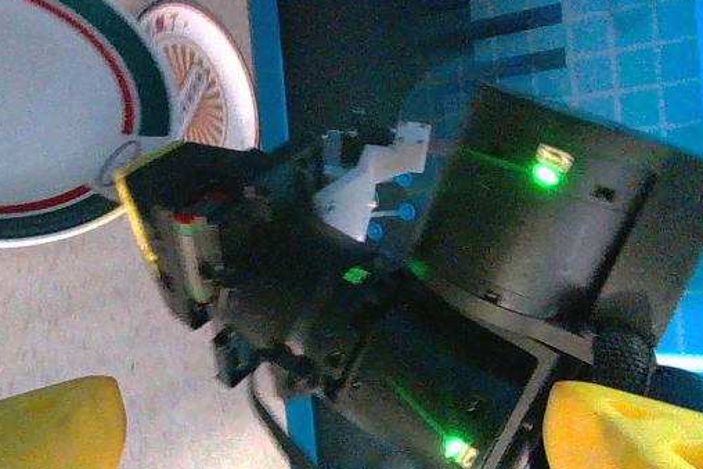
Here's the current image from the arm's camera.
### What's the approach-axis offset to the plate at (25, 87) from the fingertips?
208 millimeters.

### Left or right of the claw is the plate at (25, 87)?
Left.

